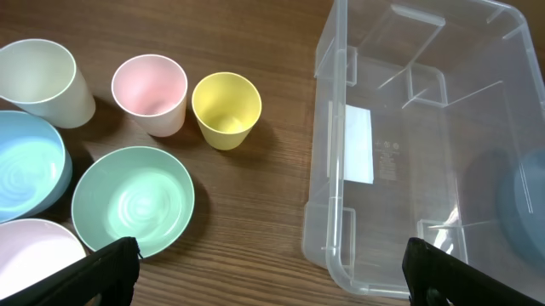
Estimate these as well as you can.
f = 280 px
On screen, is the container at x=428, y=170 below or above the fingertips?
above
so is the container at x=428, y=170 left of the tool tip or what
no
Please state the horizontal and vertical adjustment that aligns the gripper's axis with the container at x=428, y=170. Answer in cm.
right: 24.0, down: 13.6
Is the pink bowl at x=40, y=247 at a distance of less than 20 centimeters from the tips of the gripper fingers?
no
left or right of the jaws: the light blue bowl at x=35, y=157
left
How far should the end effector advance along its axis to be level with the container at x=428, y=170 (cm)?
29.8
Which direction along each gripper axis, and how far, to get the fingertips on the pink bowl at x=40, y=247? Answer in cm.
left: 24.5, down: 14.5, forward: 14.5
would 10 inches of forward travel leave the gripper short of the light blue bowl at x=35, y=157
no
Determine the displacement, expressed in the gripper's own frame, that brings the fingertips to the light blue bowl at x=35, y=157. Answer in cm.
left: 27.7, down: 7.2, forward: 21.3
